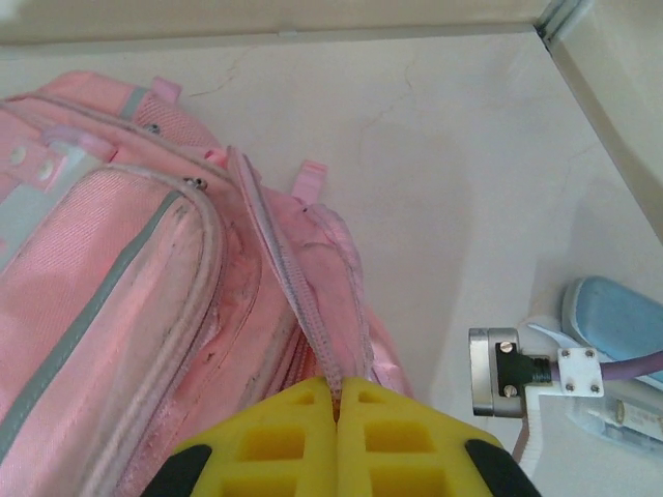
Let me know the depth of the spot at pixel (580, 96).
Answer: 22.3 in
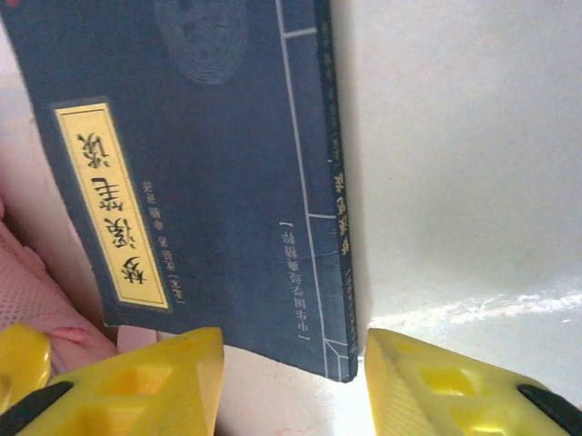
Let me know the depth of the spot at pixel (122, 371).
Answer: 2.8 in
